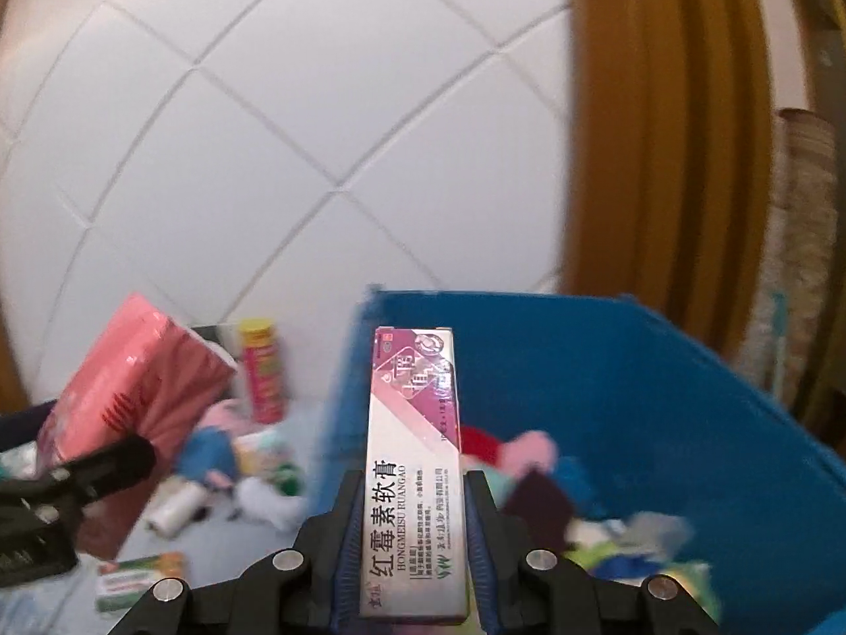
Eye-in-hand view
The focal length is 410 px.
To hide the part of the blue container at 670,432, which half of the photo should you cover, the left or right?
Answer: right
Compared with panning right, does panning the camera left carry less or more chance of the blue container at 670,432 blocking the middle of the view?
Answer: less
